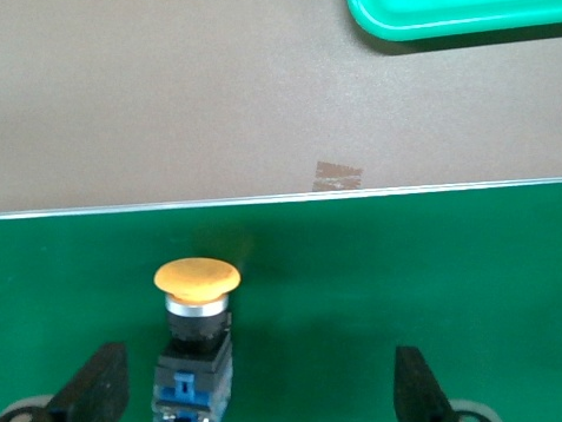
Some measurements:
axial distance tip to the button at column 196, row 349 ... 4.1 cm
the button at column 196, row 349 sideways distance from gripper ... 3.4 cm left
